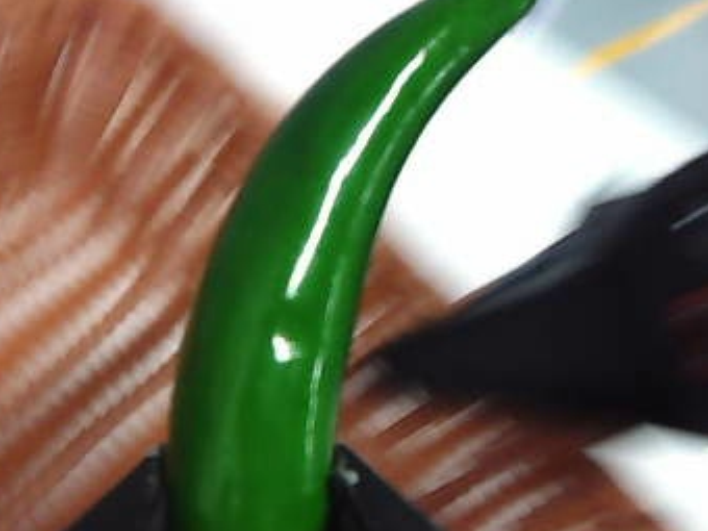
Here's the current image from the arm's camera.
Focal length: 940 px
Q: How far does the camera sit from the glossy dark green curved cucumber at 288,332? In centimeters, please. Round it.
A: 11 centimeters
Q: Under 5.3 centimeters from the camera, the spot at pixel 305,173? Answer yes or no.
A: No
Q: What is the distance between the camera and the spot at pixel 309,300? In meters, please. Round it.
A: 0.11 meters
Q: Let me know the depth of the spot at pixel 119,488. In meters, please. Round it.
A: 0.11 meters
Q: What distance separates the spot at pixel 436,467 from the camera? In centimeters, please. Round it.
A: 29 centimeters
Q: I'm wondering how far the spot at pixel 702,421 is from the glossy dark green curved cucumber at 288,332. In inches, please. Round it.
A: 5 inches
